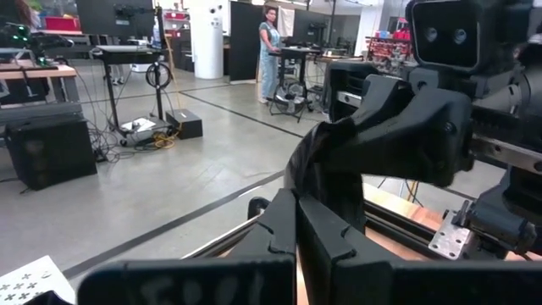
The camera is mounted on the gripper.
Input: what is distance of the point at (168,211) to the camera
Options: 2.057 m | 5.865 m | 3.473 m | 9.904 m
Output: 2.057 m
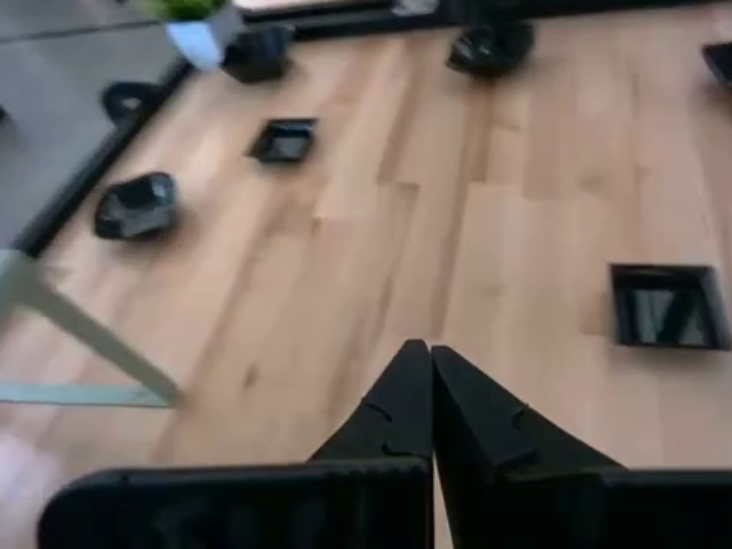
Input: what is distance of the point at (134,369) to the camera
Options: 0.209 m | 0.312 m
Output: 0.312 m
